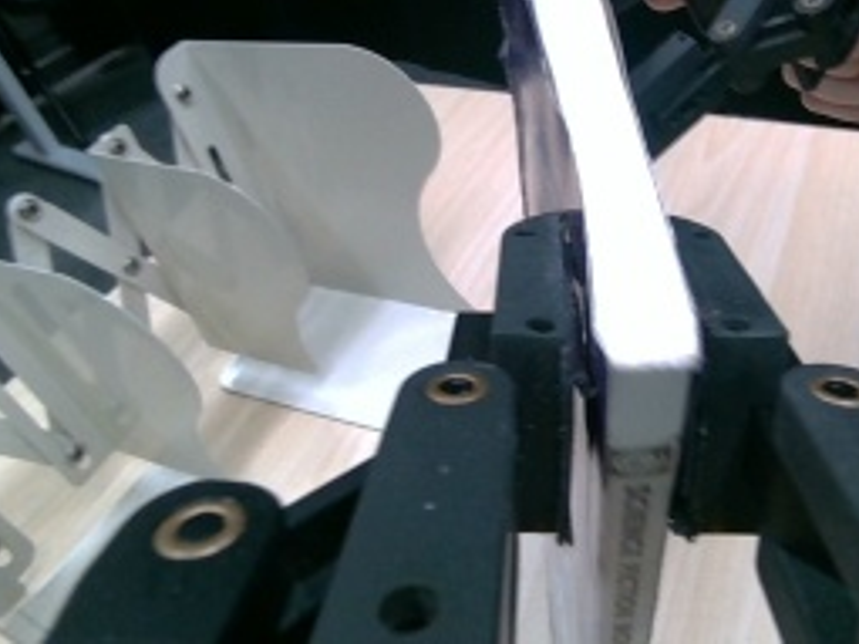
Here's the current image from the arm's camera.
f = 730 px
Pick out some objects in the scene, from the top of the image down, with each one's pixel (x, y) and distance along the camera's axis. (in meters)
1. white metal bookend: [331, 139], 0.373 m
2. white metal bookend: [35, 227], 0.311 m
3. white metal bookend: [220, 257], 0.344 m

